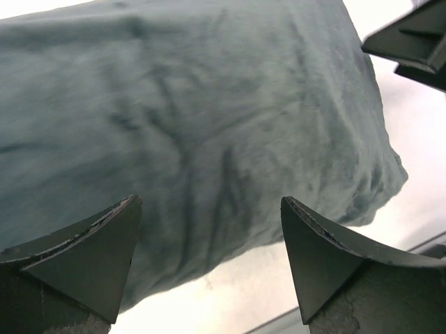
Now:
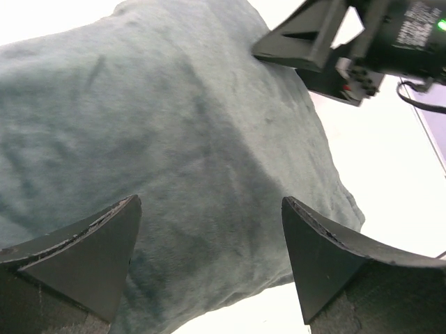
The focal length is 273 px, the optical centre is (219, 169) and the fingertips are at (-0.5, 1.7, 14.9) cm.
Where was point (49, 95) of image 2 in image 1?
[185, 36]
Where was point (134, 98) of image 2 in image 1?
[250, 45]
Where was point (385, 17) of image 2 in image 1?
out of view
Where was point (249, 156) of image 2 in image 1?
[333, 105]
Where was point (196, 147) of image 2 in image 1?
[295, 92]
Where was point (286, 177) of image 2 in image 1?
[356, 128]
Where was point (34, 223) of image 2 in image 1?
[177, 136]
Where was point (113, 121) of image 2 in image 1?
[233, 62]
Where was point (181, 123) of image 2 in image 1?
[285, 71]
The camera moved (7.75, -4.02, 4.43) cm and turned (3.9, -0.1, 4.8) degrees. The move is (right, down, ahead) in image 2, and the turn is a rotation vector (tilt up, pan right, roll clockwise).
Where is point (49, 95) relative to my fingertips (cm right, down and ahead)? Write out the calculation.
Match in image 1: (185, 36)
Lens distortion: small
With the camera's turn undone = (185, 36) rotated by (-3.9, 0.1, -4.8) degrees = (177, 61)
Parallax in x = 177 − 49 = 128 px
Pixels from centre = 177 − 219 = -42 px
Depth = (focal length × move right − pixels from centre × move ahead) ÷ parallax = (273 × 7.75 − (-42) × 4.43) ÷ 128 = (2115.75 − (-186.06)) ÷ 128 = 2301.81 ÷ 128 = 18.0 cm
Right of the camera = (x − centre x) × depth ÷ focal length = (49 − 219) × 18.0 ÷ 273 = -11.2 cm
Down from the camera = (y − centre y) × depth ÷ focal length = (95 − 169) × 18.0 ÷ 273 = -4.9 cm
From the fingertips = (right, down, depth) − fingertips = (-11.2, -4.9, 18.0) − (-0.5, 1.7, 14.9) = (-10.7, -6.6, 3.1) cm
Between the fingers? no
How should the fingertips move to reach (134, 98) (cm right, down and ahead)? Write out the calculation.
Match in image 1: (250, 45)
Lens distortion: small
With the camera's turn undone = (250, 45) rotated by (-3.9, 0.1, -4.8) degrees = (240, 65)
Parallax in x = 240 − 134 = 106 px
Pixels from centre = 240 − 219 = 21 px
Depth = (focal length × move right − pixels from centre × move ahead) ÷ parallax = (273 × 7.75 − 21 × 4.43) ÷ 106 = (2115.75 − 93.03) ÷ 106 = 2022.72 ÷ 106 = 19.1 cm
Right of the camera = (x − centre x) × depth ÷ focal length = (134 − 219) × 19.1 ÷ 273 = -5.9 cm
Down from the camera = (y − centre y) × depth ÷ focal length = (98 − 169) × 19.1 ÷ 273 = -5.0 cm
From the fingertips = (right, down, depth) − fingertips = (-5.9, -5.0, 19.1) − (-0.5, 1.7, 14.9) = (-5.4, -6.7, 4.2) cm
Between the fingers? no
